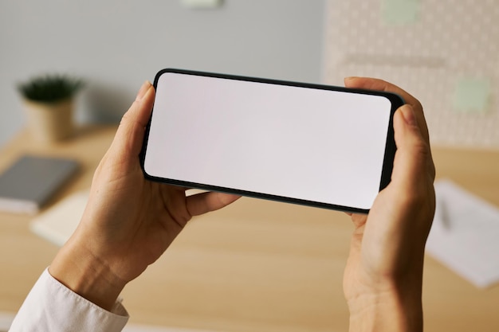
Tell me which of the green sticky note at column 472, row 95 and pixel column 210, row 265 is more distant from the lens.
green sticky note at column 472, row 95
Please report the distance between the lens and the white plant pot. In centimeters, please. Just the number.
167
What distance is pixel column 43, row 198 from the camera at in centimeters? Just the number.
145
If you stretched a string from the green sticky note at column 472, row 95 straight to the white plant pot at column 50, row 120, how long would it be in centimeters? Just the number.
87
